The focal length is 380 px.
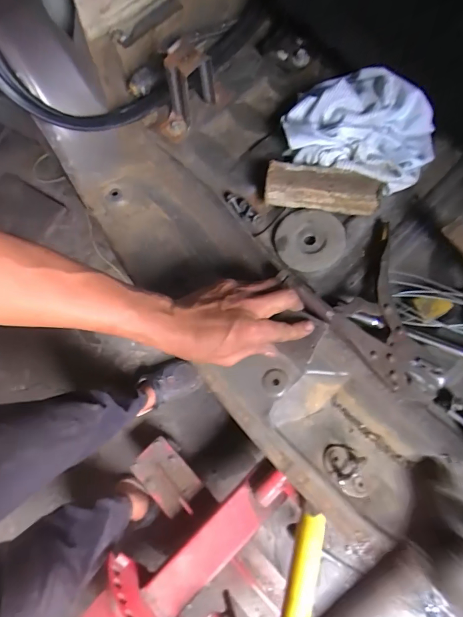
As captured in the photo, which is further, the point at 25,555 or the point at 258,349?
the point at 25,555

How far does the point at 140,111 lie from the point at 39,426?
1.591 feet

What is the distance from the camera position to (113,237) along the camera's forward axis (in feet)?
1.69

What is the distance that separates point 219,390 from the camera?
0.45 metres

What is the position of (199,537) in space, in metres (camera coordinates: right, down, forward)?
(-0.077, 0.544, 0.905)

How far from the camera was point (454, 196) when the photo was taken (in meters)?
0.52

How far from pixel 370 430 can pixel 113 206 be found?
17.55 inches

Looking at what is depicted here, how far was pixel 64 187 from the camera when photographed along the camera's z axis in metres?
1.39

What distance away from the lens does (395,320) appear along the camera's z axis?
446 mm

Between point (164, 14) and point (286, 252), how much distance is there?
0.55 metres

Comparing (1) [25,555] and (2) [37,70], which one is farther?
(1) [25,555]

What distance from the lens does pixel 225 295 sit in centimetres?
39.6

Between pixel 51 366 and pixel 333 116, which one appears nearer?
pixel 333 116

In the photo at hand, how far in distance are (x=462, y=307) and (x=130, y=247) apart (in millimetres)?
424

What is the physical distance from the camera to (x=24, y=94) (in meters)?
0.46

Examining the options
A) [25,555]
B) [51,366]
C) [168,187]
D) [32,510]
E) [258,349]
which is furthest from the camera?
[51,366]

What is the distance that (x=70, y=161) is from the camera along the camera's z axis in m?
0.52

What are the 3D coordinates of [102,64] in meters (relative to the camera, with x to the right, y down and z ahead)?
(-0.201, -0.379, 0.592)

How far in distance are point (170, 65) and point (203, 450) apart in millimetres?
986

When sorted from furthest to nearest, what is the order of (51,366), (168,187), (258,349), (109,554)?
(51,366)
(109,554)
(168,187)
(258,349)

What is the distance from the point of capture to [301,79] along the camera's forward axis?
23.79 inches

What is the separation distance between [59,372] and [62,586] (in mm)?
716

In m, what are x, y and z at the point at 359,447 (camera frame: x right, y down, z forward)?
(0.151, 0.164, 0.449)
